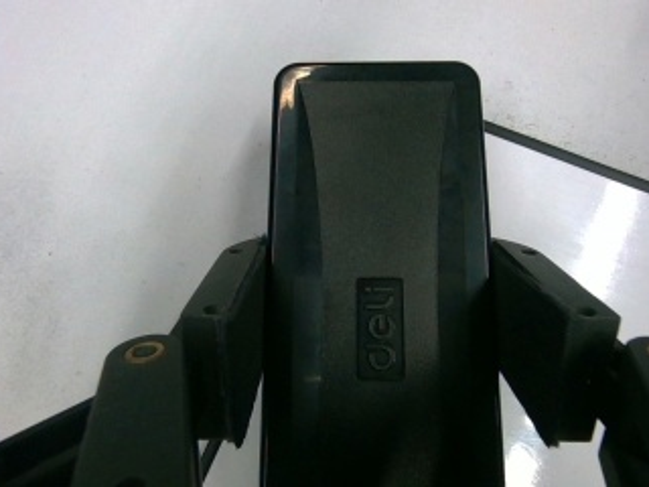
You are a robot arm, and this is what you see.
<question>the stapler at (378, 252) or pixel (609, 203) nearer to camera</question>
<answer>the stapler at (378, 252)</answer>
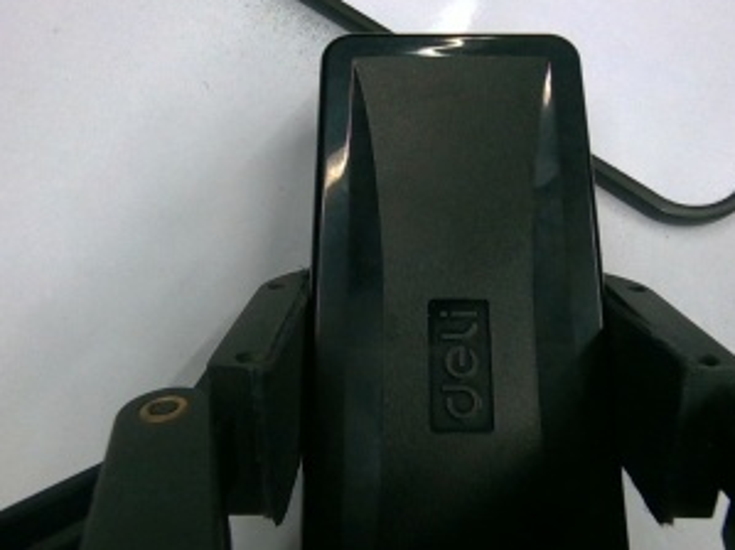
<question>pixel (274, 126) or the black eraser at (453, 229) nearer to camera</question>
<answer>the black eraser at (453, 229)</answer>
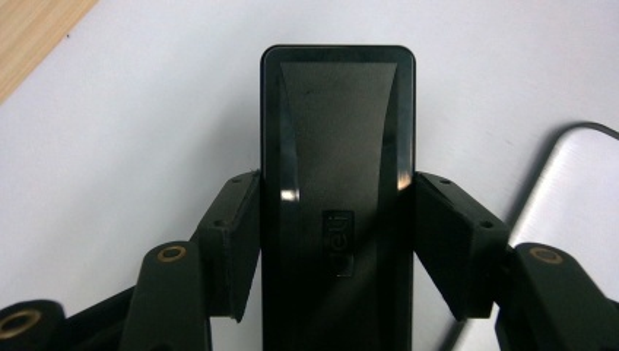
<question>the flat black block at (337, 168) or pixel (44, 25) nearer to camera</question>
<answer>the flat black block at (337, 168)</answer>
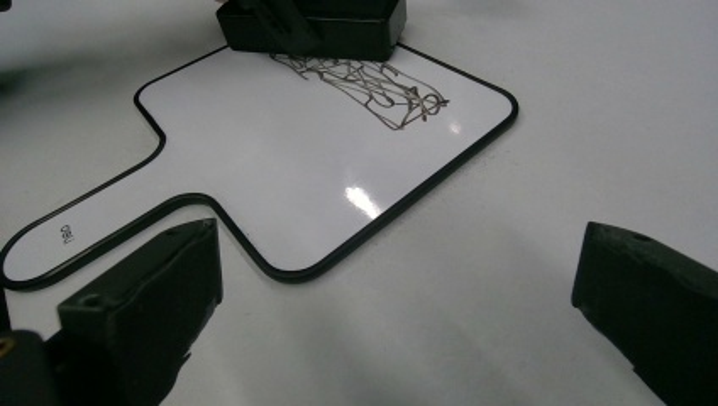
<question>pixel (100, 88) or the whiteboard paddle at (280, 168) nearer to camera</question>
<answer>the whiteboard paddle at (280, 168)</answer>
